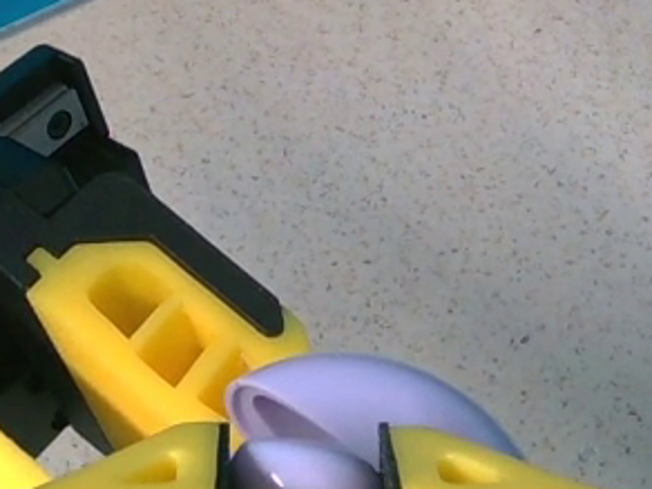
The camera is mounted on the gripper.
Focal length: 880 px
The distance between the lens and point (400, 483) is 3.1 inches.
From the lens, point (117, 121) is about 22.5 inches away.
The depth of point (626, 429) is 17.3 inches.
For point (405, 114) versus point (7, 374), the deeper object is point (405, 114).
